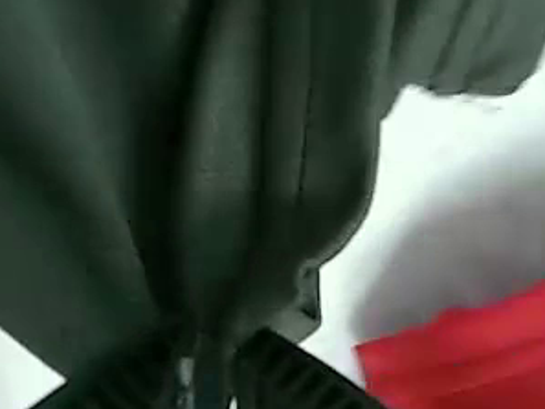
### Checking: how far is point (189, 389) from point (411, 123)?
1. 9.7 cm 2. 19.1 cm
1.

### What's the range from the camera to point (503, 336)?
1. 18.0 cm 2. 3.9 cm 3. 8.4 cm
1.

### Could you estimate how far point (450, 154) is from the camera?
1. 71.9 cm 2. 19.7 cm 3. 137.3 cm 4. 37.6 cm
2.

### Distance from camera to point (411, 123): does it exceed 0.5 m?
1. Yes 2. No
2.

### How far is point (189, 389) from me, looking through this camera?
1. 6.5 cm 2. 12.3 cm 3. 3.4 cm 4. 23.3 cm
2.

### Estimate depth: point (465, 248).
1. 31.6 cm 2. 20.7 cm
2.

